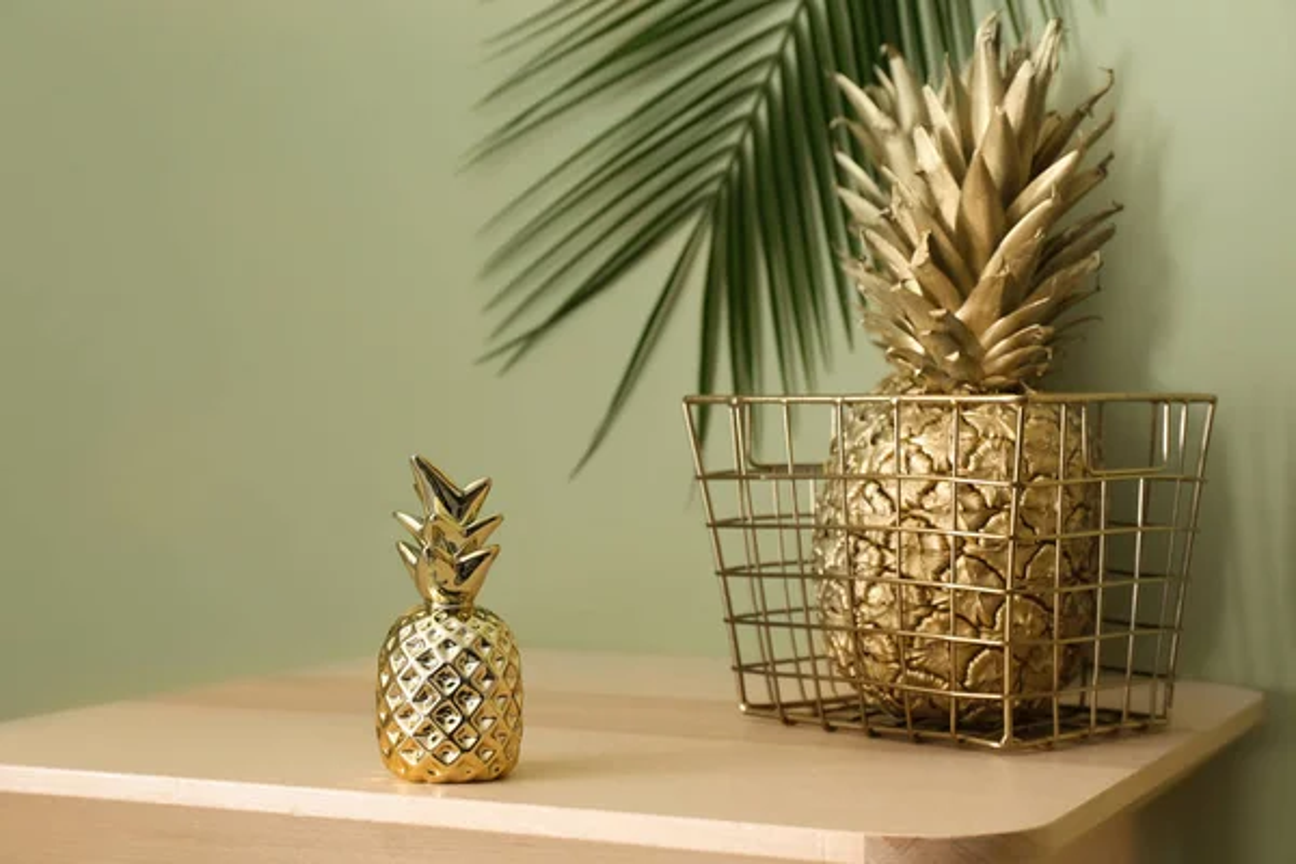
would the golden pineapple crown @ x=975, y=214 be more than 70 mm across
yes
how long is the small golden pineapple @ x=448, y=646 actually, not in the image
120 mm
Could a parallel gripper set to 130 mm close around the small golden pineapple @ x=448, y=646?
yes
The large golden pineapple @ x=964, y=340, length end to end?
302 mm
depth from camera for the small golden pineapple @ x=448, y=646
1046 mm
